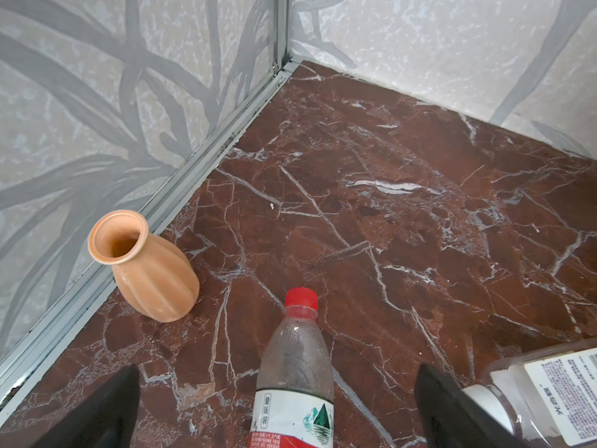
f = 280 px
To group a napkin with the terracotta vase, which side of the photo, right or left, should it be placed on?
(a) right
(b) left
Answer: b
Suppose the lens faces south horizontally: is the terracotta vase more to the west or east of the image centre?
(a) west
(b) east
Answer: b
